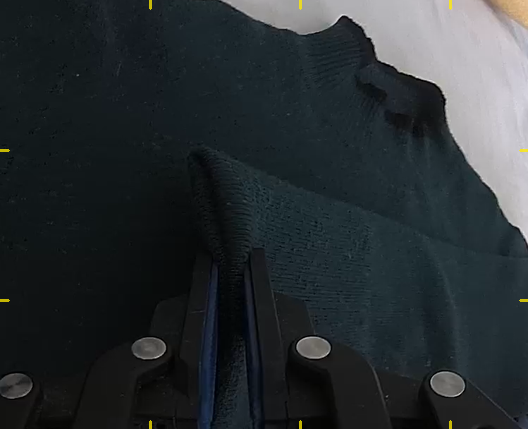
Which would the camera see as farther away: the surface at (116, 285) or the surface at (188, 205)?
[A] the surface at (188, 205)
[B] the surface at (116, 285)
[A] the surface at (188, 205)
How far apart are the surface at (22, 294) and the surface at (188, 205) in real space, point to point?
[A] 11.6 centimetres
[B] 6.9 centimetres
[B] 6.9 centimetres
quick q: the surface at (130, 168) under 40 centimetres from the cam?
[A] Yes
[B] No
[A] Yes
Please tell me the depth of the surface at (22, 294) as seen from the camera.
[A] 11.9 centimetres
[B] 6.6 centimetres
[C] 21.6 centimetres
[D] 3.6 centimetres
[A] 11.9 centimetres
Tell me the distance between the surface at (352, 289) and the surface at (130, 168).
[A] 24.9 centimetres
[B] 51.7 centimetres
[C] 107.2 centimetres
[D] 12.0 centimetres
[D] 12.0 centimetres
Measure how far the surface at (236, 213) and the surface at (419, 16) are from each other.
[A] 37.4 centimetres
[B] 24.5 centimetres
[A] 37.4 centimetres
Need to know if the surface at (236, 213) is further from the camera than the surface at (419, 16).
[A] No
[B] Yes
[A] No
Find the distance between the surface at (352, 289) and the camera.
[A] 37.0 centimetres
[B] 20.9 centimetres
[B] 20.9 centimetres
